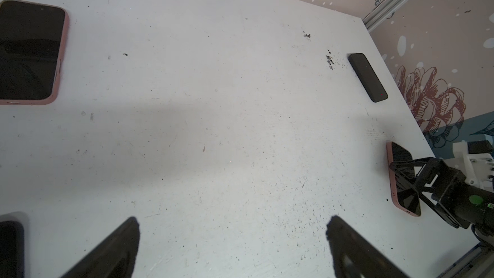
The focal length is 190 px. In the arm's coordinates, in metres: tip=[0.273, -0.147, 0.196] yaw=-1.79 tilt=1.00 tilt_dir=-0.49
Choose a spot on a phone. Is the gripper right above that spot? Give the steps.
Phone: pixel (17, 77)
Going straight down, the gripper lands at: (177, 225)
Offset right in the image ≈ -0.212 m
Offset up in the image ≈ 0.152 m
Image right, in the arm's axes = (cos(yaw), sin(yaw)) = (cos(-1.79), sin(-1.79)) = (-0.217, -0.976)
Image up, in the arm's axes = (-sin(yaw), cos(yaw)) = (0.976, -0.217)
Move = offset right × image right + offset up × image up = -0.212 × (-0.217, -0.976) + 0.152 × (0.976, -0.217) = (0.194, 0.174) m
New position = tip + move = (0.273, -0.147) + (0.194, 0.174) = (0.467, 0.027) m
Length of the move = √(0.194² + 0.174²) = 0.261 m
Lined up (within 0.02 m)? 0.261 ≥ 0.02, so no
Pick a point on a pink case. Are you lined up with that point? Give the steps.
Pink case: pixel (48, 100)
Going straight down, the gripper lands at: (177, 225)
Offset right in the image ≈ -0.175 m
Offset up in the image ≈ 0.133 m
Image right, in the arm's axes = (cos(yaw), sin(yaw)) = (cos(-1.79), sin(-1.79)) = (-0.217, -0.976)
Image up, in the arm's axes = (-sin(yaw), cos(yaw)) = (0.976, -0.217)
Move = offset right × image right + offset up × image up = -0.175 × (-0.217, -0.976) + 0.133 × (0.976, -0.217) = (0.168, 0.142) m
New position = tip + move = (0.273, -0.147) + (0.168, 0.142) = (0.441, -0.005) m
Length of the move = √(0.168² + 0.142²) = 0.220 m
Lined up (within 0.02 m)? 0.220 ≥ 0.02, so no
